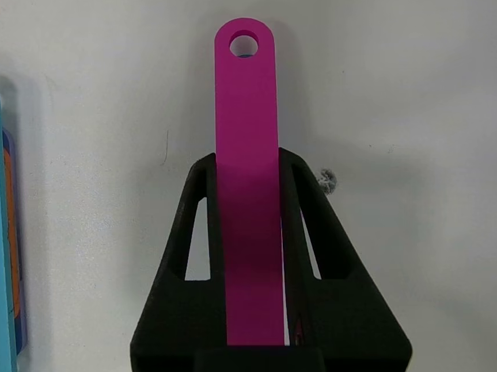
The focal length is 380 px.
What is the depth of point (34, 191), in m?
0.14
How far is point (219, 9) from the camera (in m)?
0.13
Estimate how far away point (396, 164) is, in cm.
13.4
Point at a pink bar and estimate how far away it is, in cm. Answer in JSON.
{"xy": [245, 113], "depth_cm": 12.0}
